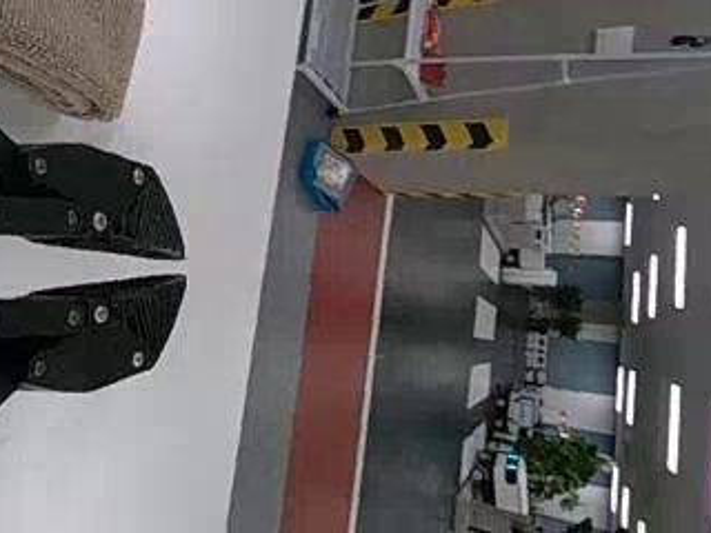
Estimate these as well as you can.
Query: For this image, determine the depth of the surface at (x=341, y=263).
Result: approximately 102.1 inches
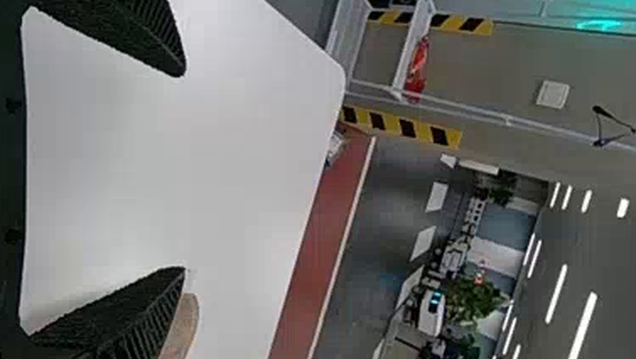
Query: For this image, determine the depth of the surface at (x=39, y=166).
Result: approximately 9.4 inches
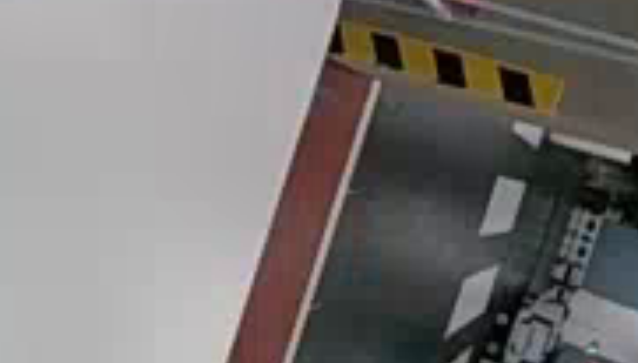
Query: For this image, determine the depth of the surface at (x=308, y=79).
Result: approximately 22.1 inches
